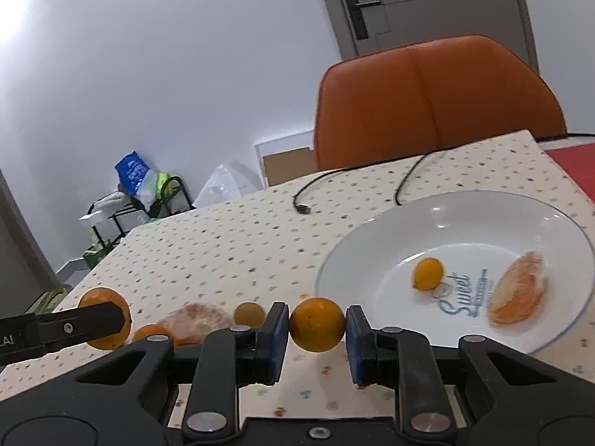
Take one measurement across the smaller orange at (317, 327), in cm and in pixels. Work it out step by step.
Physical size ≈ 1.9 cm
Edge pixels: (317, 297), (317, 352)
Apparent size = 352 - 297 = 55 px
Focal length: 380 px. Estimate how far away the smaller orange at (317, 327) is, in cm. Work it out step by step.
Distance = focal length · physical size / apparent size = 380 · 1.9 / 55 = 13.1 cm
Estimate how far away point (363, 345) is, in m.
0.099
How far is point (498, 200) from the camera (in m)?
0.308
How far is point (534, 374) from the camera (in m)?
0.069
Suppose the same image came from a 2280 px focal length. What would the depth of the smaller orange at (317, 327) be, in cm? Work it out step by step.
Distance = focal length · physical size / apparent size = 2280 · 1.9 / 55 = 78.8 cm
